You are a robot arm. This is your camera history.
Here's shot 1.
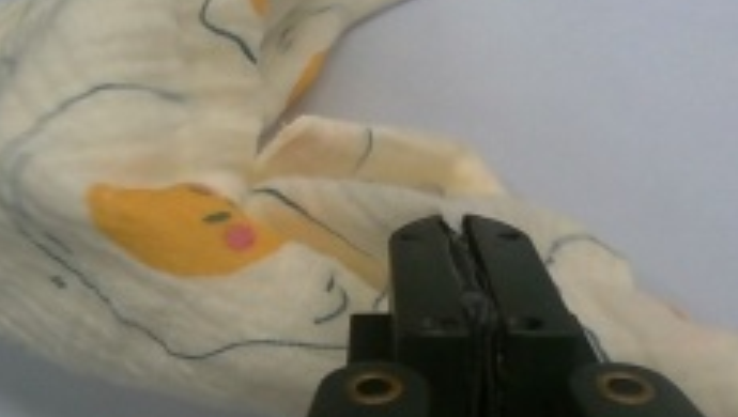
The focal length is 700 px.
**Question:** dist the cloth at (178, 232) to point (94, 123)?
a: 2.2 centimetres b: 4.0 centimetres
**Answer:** b

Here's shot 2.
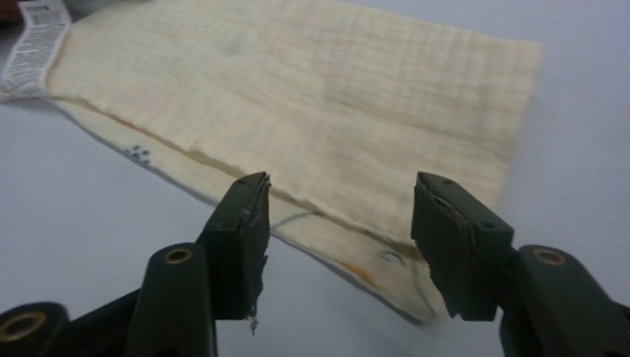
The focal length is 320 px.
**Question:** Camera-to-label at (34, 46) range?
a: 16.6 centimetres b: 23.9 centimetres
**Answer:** b

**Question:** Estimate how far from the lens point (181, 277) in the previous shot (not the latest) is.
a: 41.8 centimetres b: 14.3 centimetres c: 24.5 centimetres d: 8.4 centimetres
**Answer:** b

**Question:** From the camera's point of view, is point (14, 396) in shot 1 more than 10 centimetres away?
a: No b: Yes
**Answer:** b

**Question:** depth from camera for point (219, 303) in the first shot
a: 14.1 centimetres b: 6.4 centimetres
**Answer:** a

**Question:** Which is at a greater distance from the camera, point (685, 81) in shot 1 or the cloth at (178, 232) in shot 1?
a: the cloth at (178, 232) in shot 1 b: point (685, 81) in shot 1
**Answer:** b

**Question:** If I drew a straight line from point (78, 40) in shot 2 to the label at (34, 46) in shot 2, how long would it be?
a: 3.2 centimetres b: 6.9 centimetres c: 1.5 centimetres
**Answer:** a

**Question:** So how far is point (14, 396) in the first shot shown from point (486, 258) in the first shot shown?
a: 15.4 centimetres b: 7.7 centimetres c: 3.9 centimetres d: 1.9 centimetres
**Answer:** a

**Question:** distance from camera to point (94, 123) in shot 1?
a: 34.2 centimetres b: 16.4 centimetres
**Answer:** b

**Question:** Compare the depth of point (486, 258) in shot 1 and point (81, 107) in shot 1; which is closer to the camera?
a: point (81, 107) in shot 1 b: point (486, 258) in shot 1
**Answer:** b

